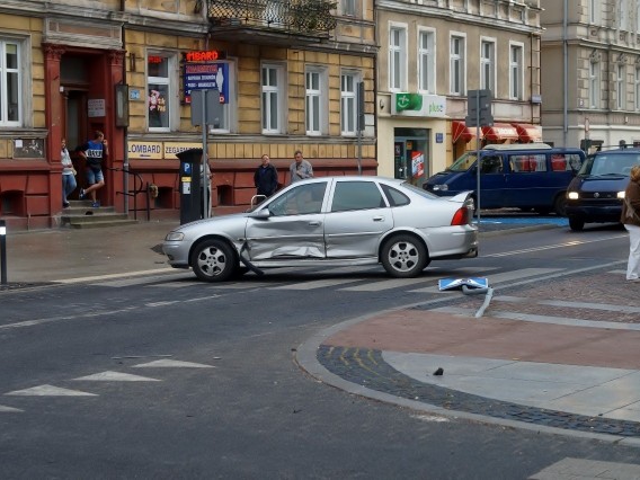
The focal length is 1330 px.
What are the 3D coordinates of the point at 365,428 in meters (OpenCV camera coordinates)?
(0.30, 1.25, 8.81)

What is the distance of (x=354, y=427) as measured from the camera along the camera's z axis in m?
8.84

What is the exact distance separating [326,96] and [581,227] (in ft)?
36.3

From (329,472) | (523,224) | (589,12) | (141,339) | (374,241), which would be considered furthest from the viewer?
(589,12)

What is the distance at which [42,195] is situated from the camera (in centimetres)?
2964

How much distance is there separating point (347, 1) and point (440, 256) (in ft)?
74.2

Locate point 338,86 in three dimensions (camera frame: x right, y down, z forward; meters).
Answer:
(0.56, -4.60, 39.88)

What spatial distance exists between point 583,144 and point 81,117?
1948 cm

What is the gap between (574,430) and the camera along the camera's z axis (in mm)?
8628

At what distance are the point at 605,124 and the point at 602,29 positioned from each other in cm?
413

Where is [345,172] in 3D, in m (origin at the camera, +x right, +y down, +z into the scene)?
(0.76, -2.02, 40.20)

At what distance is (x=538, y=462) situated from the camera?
7811mm

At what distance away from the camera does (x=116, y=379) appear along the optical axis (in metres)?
10.7

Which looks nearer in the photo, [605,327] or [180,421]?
[180,421]

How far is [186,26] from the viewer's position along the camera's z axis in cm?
3368

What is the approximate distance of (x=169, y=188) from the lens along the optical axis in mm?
33585

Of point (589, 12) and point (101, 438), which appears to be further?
point (589, 12)

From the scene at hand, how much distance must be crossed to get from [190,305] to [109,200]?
53.2 feet

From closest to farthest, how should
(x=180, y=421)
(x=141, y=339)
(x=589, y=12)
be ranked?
(x=180, y=421)
(x=141, y=339)
(x=589, y=12)

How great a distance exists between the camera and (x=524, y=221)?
113 feet

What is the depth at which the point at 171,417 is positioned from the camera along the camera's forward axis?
9169mm

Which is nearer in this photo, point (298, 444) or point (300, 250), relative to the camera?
point (298, 444)

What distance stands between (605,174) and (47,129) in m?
12.6
